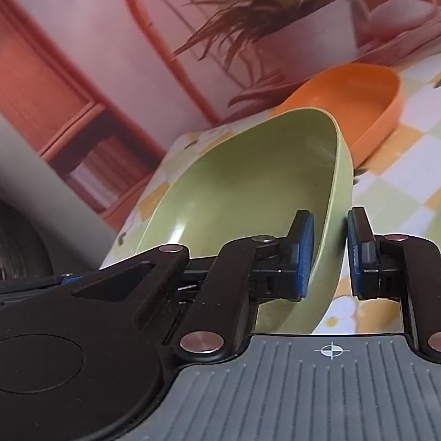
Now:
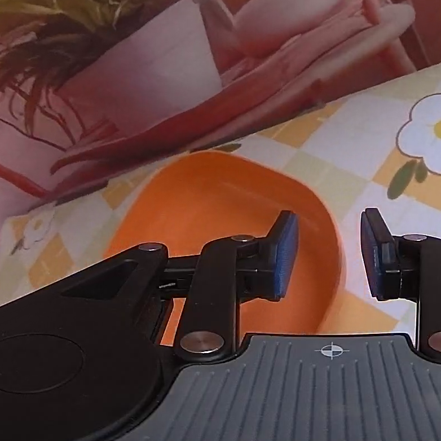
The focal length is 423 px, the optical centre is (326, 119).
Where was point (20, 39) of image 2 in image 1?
[239, 3]
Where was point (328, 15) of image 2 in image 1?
[426, 19]
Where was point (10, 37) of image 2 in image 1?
[234, 1]
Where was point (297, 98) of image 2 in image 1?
hidden
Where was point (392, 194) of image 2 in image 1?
[436, 86]
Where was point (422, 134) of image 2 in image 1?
out of view
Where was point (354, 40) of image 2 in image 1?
out of view
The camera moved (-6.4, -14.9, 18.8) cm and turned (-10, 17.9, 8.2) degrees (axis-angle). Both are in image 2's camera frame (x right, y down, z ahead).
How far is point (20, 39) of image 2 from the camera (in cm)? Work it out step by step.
Same point in image 1: (239, 3)
Lens distortion: too large to triangulate
Depth ≈ 25.0 cm
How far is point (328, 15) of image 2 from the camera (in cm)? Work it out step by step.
Same point in image 1: (426, 19)
Lens distortion: too large to triangulate
Depth ≈ 33.6 cm
